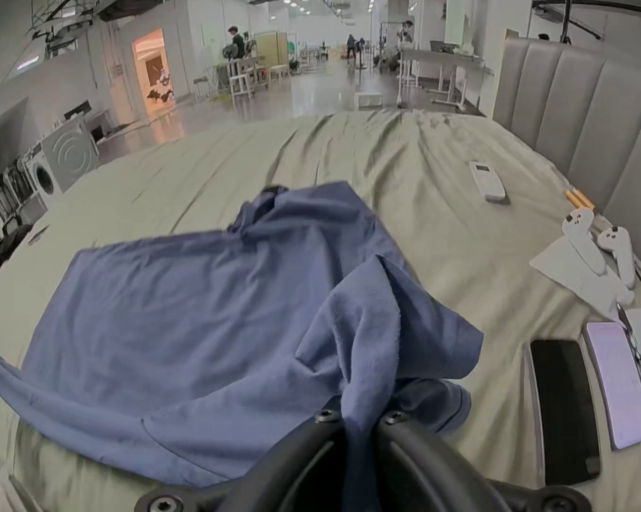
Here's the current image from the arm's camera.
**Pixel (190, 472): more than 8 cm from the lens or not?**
Yes

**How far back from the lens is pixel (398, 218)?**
38.6 cm

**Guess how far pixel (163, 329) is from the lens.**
29.1 cm

